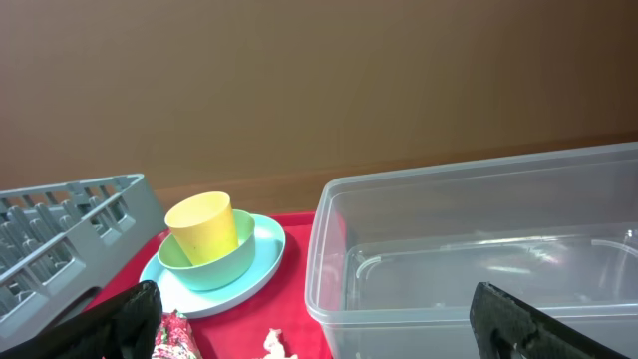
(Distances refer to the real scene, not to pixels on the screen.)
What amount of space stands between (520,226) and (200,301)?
0.359 meters

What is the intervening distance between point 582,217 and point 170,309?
446mm

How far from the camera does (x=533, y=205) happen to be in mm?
332

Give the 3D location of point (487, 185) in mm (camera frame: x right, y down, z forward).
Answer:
(175, 8, 328)

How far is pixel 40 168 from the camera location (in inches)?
28.82

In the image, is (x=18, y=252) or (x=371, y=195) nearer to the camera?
(x=371, y=195)

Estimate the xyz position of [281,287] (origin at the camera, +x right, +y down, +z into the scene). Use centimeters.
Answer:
(-3.8, 12.2, 36.0)

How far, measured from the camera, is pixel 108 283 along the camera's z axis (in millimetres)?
405

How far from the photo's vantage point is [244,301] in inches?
13.82

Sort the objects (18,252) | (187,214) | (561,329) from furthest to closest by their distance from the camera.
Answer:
1. (18,252)
2. (187,214)
3. (561,329)

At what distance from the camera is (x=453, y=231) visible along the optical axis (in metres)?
0.358

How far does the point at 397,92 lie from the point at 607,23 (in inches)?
12.27

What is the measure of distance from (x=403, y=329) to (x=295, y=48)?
0.478 metres

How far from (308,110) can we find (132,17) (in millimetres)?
344

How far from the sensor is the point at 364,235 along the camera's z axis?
37.6 cm

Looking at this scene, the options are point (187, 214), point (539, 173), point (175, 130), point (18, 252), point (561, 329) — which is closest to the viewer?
point (561, 329)

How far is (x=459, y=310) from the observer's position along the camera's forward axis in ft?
0.615

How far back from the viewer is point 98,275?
394 mm

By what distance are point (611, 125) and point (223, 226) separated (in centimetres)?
63.9

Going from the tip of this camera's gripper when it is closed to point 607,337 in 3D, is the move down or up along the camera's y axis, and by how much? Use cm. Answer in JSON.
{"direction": "down", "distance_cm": 5.1}

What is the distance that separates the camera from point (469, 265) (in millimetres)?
334

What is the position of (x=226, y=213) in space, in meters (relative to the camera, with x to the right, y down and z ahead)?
(-0.099, 0.039, 0.359)

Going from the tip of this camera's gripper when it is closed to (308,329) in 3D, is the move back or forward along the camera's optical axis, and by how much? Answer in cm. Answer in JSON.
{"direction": "forward", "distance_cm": 20.8}

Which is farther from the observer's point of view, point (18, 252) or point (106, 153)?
point (106, 153)

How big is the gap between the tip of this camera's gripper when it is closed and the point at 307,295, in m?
0.124

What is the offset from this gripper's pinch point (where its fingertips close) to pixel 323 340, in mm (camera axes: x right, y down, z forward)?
(7, 111, 195)

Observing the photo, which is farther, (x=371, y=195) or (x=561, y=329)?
(x=371, y=195)
